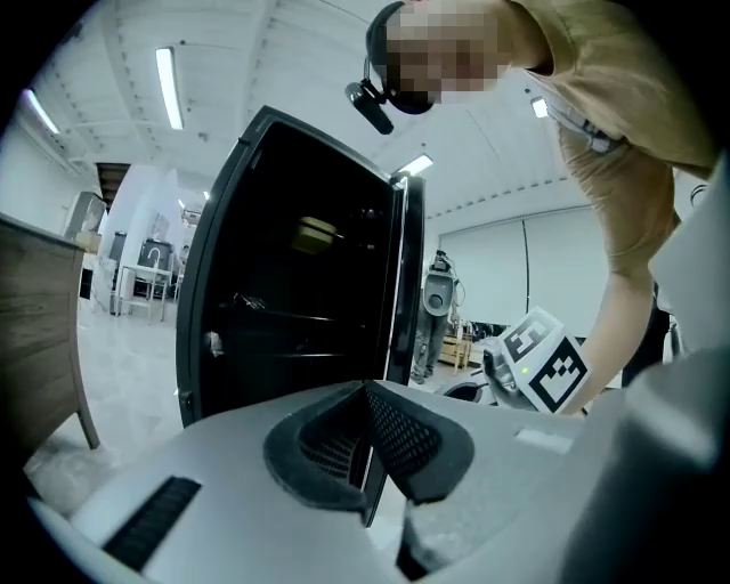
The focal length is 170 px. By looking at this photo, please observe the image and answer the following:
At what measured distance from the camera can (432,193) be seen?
2.592 meters

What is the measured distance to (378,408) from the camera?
0.084 meters

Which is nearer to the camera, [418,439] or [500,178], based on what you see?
[418,439]

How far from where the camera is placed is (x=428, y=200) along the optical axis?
2.788 m

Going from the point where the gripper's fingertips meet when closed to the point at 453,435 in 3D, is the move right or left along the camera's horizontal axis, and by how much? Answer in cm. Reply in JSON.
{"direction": "right", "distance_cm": 2.3}

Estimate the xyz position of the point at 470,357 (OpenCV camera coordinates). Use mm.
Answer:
(1630, 1080, 2366)

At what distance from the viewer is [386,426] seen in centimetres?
7.6

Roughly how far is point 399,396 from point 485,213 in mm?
3678

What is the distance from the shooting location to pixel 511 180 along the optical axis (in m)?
1.804

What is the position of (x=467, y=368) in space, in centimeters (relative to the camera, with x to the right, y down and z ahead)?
(151.4, 121.0, 225.0)

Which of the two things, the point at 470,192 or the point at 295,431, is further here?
the point at 470,192

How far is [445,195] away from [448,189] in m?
0.153

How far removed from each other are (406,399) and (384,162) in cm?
288.7

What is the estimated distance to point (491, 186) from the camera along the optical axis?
2.054 m

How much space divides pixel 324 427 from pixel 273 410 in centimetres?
2.6

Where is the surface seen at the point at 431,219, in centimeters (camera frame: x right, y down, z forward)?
(133.7, -143.8, 328.4)

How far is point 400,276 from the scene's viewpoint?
460 mm

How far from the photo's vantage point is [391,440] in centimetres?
7.1

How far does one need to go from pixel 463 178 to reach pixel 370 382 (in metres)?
2.997

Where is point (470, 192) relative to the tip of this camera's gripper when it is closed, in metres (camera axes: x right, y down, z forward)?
(1.657, -1.615, 2.198)

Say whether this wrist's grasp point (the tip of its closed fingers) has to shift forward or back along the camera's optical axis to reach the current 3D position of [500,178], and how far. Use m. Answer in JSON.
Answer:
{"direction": "forward", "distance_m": 1.746}

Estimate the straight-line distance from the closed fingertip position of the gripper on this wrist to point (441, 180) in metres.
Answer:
3.008

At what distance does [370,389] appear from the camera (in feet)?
0.308

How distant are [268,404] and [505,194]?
339.7cm
